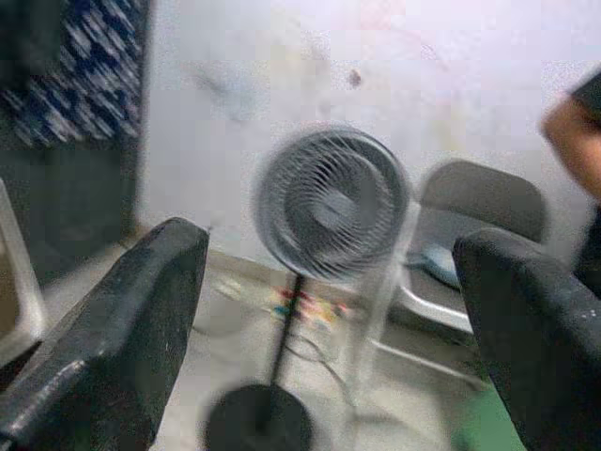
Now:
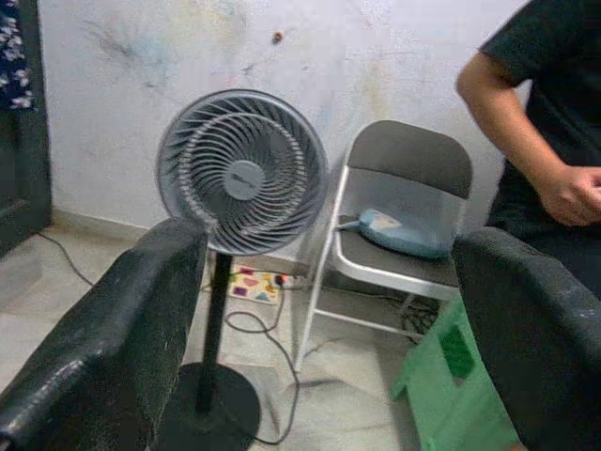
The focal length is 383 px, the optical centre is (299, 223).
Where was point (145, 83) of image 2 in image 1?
[231, 116]
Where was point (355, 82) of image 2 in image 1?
[429, 122]
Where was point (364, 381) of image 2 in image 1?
[424, 424]
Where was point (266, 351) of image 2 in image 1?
[323, 381]
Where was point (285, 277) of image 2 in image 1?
[345, 309]
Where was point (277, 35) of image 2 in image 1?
[356, 77]
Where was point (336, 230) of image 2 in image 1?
[401, 265]
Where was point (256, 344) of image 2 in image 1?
[315, 373]
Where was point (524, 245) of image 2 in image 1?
on the gripper
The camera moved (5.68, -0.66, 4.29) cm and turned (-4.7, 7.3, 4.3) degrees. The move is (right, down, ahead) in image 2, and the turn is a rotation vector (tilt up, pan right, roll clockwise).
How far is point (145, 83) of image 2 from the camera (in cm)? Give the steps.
In image 1: (231, 116)
Lens distortion: small
Without the rotation = (231, 116) rotated by (4.7, -7.3, -4.3) degrees = (167, 85)
Parallax in x = 167 − 145 = 22 px
Pixels from centre = 167 − 299 = -132 px
Depth = (focal length × move right − pixels from centre × move ahead) ÷ parallax = (383 × 5.68 − (-132) × 4.29) ÷ 22 = (2175.44 − (-566.28)) ÷ 22 = 2741.72 ÷ 22 = 124.6 cm
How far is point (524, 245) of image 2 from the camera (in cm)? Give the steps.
In image 1: it moves with the camera, so can't triangulate
Depth by eye ≈ 8.4 cm
